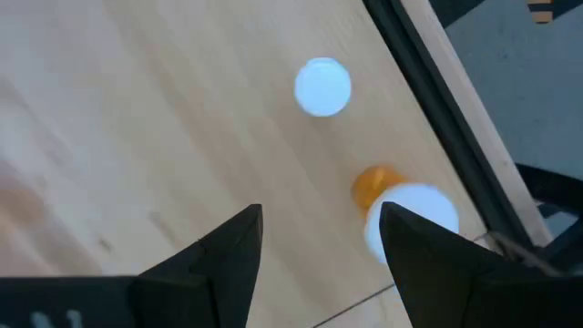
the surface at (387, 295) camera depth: 0.234 m.
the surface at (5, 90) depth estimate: 0.242 m.
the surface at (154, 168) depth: 0.210 m.
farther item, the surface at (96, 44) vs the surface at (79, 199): The surface at (79, 199).
